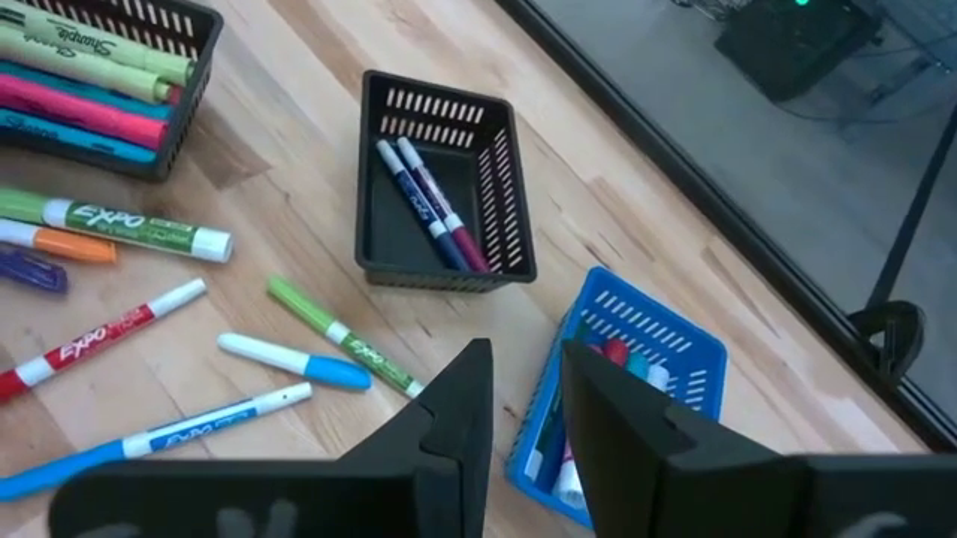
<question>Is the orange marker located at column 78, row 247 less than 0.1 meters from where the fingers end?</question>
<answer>No</answer>
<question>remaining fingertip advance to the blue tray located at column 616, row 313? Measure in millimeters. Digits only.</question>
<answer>215</answer>
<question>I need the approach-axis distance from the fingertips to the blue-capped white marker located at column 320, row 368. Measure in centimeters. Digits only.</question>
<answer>14.6</answer>
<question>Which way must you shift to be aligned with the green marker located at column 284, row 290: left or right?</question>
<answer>left</answer>
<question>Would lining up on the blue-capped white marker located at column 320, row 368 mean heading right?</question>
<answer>No</answer>
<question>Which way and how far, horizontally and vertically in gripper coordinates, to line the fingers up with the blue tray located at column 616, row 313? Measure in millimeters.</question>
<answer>right 85, then down 91</answer>
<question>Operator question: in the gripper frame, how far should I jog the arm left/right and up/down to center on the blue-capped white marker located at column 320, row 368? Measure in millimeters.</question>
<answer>left 103, then down 93</answer>
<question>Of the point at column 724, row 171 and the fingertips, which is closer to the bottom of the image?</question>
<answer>The fingertips</answer>
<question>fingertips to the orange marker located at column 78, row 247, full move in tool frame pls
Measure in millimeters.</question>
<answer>left 231, then down 23, then forward 154</answer>
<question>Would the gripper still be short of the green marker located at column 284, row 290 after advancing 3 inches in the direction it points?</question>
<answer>Yes</answer>
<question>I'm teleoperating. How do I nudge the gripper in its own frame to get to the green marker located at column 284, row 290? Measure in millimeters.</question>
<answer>left 130, then down 57, then forward 174</answer>
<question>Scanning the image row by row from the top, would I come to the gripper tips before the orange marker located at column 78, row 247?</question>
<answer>No</answer>
